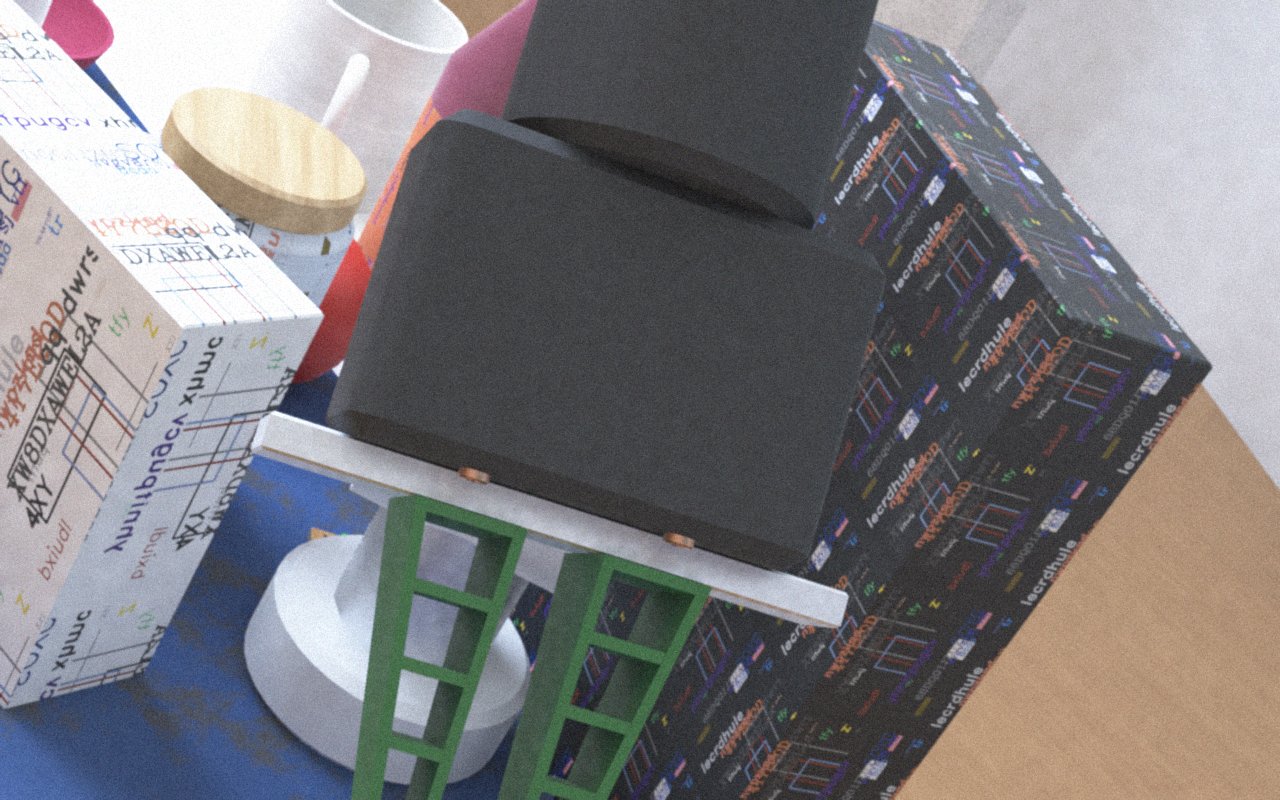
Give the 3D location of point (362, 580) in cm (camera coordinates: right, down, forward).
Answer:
(-9.5, 6.2, 73.7)

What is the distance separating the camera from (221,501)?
2.262 ft

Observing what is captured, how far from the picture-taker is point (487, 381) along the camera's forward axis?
12.78 inches

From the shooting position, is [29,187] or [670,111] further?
[29,187]

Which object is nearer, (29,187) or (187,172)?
(29,187)

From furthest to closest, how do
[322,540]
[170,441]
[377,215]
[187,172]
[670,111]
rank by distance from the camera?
[377,215] > [322,540] > [187,172] > [170,441] > [670,111]

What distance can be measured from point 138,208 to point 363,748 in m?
0.36

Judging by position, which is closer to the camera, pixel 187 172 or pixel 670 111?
pixel 670 111

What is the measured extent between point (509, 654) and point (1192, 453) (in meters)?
3.24

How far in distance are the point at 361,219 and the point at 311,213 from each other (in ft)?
1.18

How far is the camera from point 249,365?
2.133ft

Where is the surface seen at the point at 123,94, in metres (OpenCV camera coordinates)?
(-0.258, -0.153, 1.074)

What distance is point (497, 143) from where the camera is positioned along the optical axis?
327 millimetres

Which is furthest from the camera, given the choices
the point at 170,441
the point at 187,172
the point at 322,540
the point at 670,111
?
the point at 322,540

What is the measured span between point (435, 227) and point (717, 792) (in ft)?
1.31

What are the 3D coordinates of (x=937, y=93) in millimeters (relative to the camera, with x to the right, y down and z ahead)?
(100, -103, 719)

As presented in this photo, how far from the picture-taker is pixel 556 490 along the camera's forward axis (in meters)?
0.33

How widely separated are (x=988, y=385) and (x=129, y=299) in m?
0.25

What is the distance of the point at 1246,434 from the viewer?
4034mm

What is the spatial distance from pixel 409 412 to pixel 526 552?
1.274 ft

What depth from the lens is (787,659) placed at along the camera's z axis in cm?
67.5

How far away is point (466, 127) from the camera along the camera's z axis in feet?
1.07

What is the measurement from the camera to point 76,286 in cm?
64.1
